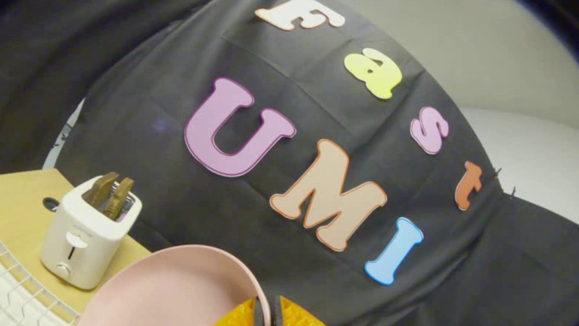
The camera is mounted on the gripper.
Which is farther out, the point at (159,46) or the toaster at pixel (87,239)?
point at (159,46)

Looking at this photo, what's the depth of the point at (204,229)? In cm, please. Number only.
67.4

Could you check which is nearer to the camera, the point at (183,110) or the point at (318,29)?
point at (183,110)

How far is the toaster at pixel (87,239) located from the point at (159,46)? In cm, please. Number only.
77.3

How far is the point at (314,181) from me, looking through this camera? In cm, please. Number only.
75.1

